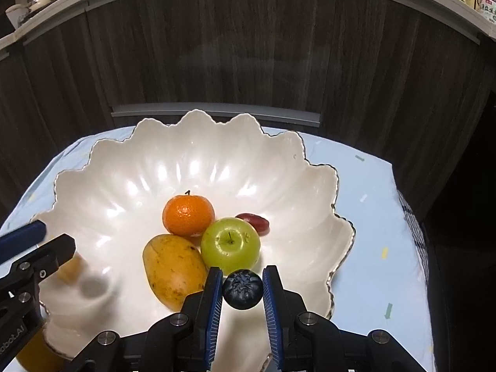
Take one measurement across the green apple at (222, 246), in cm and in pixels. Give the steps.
True size ~ 4.6 cm
Opposite edges: (201, 253), (259, 236)
Apparent size = sqrt((259 - 201)**2 + (253 - 236)**2) = 60 px
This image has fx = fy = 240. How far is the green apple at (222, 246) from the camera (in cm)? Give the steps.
Distance from the camera = focal length * true size / apparent size = 240 * 4.6 / 60 = 18.4 cm
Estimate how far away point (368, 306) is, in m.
0.179
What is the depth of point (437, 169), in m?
0.497
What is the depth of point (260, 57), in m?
0.431
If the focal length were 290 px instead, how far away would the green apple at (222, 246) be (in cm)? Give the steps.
Distance from the camera = focal length * true size / apparent size = 290 * 4.6 / 60 = 22.2 cm
